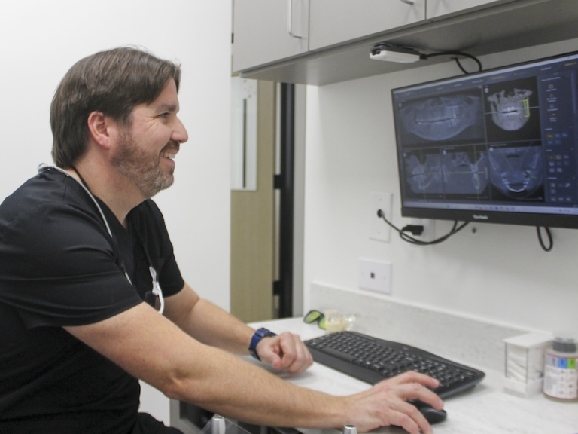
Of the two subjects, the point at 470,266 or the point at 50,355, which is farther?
the point at 470,266

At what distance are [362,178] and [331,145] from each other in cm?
19

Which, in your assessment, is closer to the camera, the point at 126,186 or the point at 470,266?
the point at 126,186

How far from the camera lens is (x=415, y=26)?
123 centimetres

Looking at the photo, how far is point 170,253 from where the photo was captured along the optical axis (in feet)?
5.13

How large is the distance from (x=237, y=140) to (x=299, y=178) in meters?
0.51

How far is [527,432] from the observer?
109 cm

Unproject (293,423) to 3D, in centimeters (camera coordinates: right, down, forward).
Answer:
(1, 39, 108)

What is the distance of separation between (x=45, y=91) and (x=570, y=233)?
168 centimetres

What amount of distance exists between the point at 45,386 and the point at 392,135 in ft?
3.76

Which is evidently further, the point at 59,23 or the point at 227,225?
the point at 227,225

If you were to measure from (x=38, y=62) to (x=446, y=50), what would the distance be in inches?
53.2

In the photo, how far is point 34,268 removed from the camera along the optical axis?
3.36 feet

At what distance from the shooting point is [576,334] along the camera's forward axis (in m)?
1.32

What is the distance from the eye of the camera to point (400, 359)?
54.6 inches

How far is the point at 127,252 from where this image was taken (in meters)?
1.32

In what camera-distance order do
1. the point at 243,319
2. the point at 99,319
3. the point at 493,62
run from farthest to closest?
the point at 243,319
the point at 493,62
the point at 99,319

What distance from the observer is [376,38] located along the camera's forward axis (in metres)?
1.32

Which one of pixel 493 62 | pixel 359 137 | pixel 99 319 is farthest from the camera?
pixel 359 137

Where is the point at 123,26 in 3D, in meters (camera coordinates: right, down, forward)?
(-0.61, -0.70, 2.13)

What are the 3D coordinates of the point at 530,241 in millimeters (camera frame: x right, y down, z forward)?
(581, 59, 1416)

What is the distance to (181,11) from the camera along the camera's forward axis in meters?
2.26

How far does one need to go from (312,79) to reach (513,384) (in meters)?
1.08
